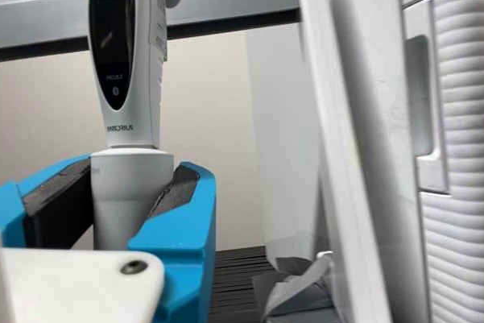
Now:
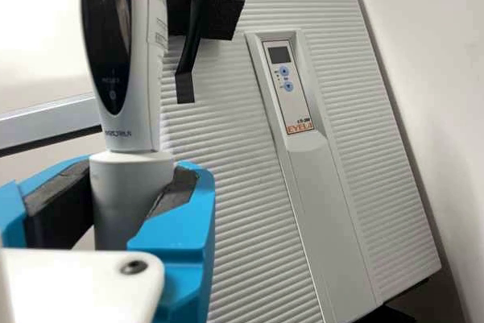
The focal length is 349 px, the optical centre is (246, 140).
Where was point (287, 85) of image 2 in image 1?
out of view
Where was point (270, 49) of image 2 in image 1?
out of view
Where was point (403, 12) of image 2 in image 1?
out of view
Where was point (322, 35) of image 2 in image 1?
out of view
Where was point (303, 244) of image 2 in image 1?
out of view
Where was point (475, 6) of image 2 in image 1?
out of view
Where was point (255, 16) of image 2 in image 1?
out of view
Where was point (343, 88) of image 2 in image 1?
out of view
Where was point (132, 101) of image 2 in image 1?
moved
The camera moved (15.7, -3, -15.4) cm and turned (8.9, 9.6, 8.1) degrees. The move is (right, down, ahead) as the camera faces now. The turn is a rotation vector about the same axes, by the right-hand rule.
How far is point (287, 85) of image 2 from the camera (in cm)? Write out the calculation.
Match in image 1: out of view, so can't triangulate
Estimated depth ≈ 40.5 cm
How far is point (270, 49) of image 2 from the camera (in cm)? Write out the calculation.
Match in image 1: out of view, so can't triangulate
Estimated depth ≈ 40.7 cm
